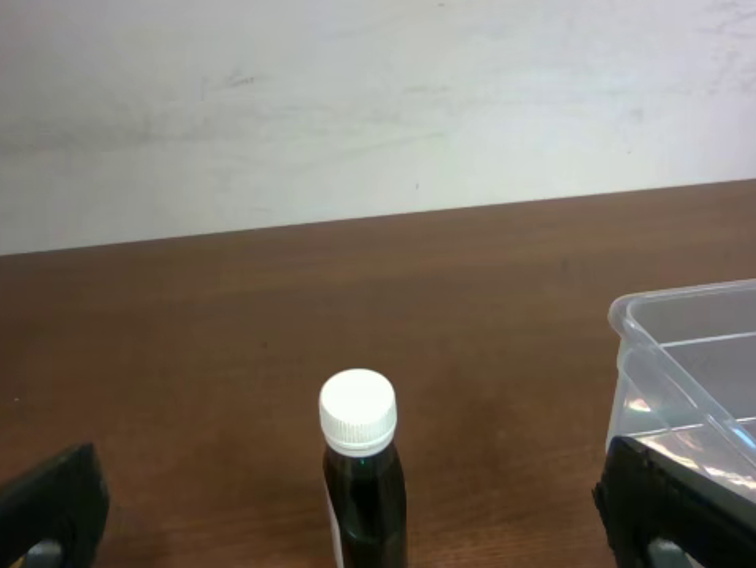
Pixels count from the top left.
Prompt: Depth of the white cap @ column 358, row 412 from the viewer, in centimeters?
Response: Somewhere near 19.2 centimeters.

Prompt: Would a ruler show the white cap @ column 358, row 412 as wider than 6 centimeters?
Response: no

